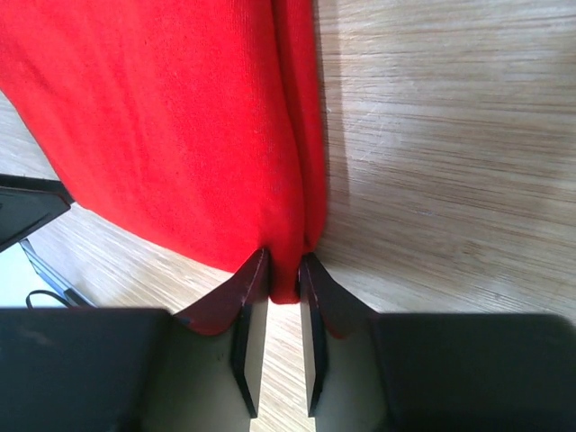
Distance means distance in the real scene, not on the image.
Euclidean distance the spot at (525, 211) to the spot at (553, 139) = 0.02 m
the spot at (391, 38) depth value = 0.09 m
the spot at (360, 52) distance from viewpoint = 0.10 m
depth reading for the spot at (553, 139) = 0.08 m
